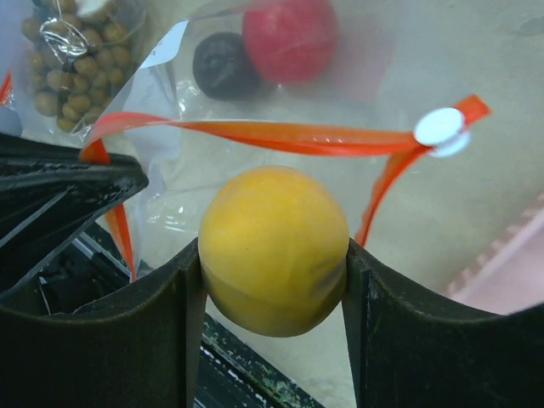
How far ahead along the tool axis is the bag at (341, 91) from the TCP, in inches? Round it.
8 in ahead.

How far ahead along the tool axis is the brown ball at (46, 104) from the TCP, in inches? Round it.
10 in ahead.

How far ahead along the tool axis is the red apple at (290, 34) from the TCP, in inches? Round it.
8 in ahead.

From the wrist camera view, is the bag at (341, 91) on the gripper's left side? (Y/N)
N.

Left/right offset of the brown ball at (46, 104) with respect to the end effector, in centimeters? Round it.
26 cm to the left or so.

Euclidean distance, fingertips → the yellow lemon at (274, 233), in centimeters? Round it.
Roughly 4 cm.

